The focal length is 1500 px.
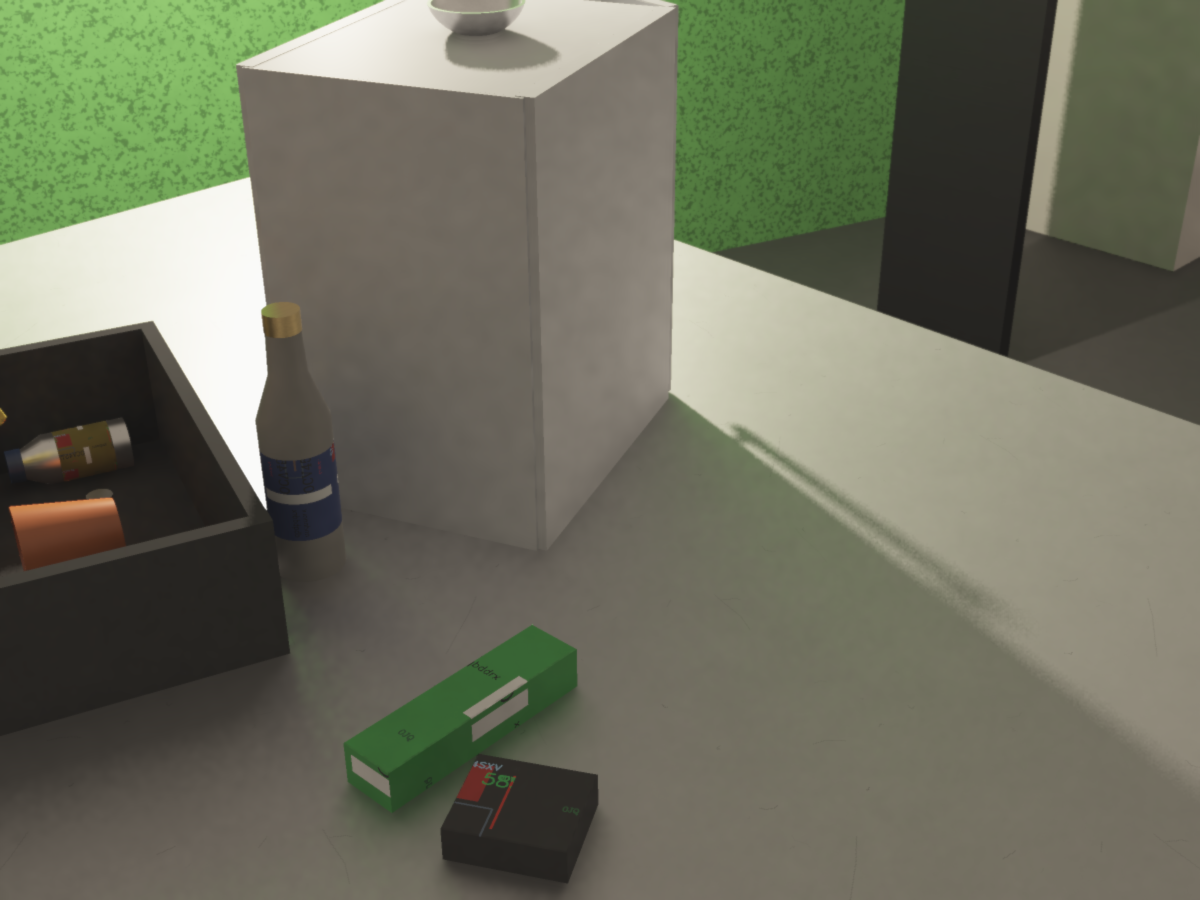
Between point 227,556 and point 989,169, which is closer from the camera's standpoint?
point 227,556

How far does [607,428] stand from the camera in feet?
4.469

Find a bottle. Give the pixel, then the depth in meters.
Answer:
[297,454], 1.176 meters

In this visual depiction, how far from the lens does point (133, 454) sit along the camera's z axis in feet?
4.652

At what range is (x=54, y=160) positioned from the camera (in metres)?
3.189

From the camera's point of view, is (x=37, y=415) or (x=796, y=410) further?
(x=796, y=410)

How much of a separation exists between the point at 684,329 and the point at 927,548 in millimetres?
485

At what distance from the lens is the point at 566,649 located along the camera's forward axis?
43.02 inches

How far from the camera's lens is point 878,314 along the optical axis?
1.698 meters

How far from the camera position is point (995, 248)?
3.324 metres

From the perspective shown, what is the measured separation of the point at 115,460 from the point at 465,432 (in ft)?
1.165

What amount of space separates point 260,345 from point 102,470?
0.307 metres

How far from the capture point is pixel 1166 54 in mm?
3763

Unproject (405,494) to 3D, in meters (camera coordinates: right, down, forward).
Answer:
(-0.169, 0.039, 1.300)

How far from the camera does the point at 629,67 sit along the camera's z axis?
1250 millimetres

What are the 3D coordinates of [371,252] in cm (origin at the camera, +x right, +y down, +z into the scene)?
(-18.3, -15.8, 119.7)

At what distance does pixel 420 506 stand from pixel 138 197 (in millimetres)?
2267

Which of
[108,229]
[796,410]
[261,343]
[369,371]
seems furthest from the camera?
[108,229]
